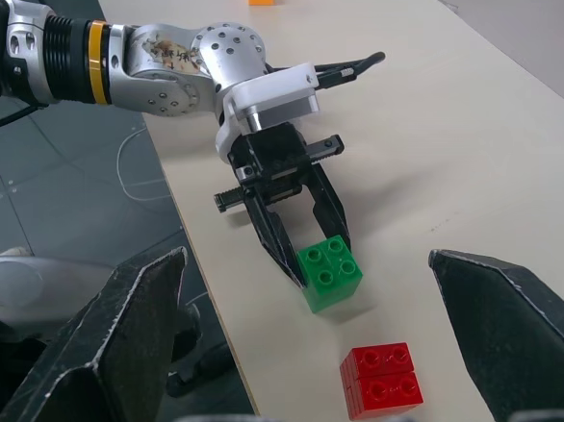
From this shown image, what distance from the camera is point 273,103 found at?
20.9 cm

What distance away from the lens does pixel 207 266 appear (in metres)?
0.263

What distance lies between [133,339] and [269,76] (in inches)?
6.89

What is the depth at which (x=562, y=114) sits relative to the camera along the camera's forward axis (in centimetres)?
36.4

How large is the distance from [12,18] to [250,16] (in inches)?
10.54

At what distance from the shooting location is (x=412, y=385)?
0.643ft

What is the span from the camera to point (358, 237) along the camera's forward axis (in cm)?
27.8

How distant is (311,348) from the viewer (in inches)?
9.17

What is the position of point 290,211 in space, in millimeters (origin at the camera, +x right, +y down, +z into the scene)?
(6, 1, 291)

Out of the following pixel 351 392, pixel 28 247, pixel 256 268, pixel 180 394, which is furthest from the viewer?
pixel 28 247

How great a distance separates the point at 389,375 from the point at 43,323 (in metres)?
0.372

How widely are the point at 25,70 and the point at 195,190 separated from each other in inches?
5.49

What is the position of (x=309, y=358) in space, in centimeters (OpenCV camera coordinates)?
(1.7, 9.0, 23.0)

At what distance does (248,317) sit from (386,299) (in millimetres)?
91

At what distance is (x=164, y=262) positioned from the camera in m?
0.086

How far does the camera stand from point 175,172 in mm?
314

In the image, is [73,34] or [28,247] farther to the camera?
[28,247]

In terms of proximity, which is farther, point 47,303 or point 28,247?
point 28,247

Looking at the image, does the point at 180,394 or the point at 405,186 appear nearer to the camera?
the point at 405,186

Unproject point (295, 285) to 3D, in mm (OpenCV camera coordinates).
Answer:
(10, 50, 257)

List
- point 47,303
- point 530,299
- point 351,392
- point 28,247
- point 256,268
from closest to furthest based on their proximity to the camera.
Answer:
point 530,299 → point 351,392 → point 256,268 → point 47,303 → point 28,247

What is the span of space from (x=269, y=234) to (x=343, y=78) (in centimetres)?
11.0

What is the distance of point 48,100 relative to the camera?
0.274 m
